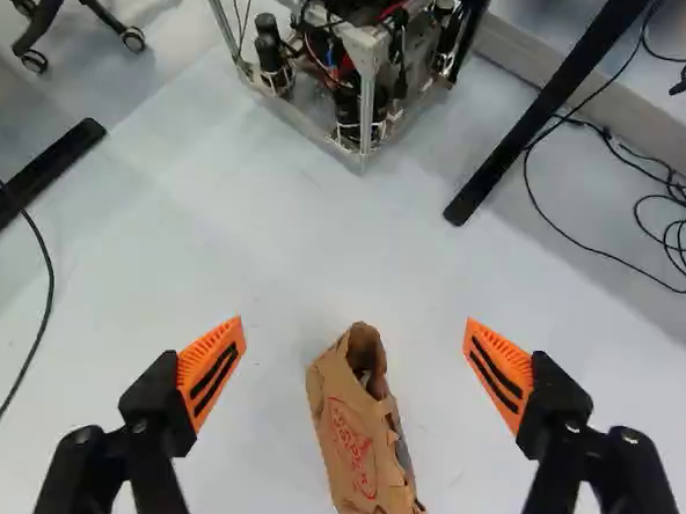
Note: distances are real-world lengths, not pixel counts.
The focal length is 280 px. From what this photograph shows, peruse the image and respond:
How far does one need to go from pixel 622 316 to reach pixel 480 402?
1.529 feet

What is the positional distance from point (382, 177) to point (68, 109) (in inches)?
45.05

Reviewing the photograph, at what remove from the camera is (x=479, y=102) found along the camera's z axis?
91.4cm

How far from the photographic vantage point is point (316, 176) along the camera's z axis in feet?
2.835

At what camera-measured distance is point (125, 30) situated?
997 millimetres

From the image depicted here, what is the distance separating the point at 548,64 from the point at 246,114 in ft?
3.192

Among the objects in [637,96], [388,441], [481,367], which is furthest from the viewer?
[637,96]

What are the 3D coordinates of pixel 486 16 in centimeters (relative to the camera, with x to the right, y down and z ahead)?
(45.1, -75.7, 86.5)

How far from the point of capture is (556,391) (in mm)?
115

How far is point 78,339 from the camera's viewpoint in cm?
75.2

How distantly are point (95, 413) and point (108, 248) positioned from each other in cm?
45.1

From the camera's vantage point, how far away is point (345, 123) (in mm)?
730

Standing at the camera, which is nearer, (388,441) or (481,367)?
(481,367)

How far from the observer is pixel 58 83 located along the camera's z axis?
105.0cm

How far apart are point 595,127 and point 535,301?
2.102 ft

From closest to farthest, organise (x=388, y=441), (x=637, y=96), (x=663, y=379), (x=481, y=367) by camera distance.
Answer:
(x=481, y=367)
(x=388, y=441)
(x=663, y=379)
(x=637, y=96)

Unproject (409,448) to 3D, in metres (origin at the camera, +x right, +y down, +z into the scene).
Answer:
(0.161, 0.464, 0.639)

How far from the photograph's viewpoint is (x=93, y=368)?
2.388 feet

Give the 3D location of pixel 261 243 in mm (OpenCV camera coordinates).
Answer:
(-235, -37, 810)

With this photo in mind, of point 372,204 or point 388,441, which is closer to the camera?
point 388,441

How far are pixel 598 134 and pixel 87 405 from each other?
1.690 m

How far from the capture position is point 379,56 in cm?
49.1

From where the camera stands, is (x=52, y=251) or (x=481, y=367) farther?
(x=52, y=251)
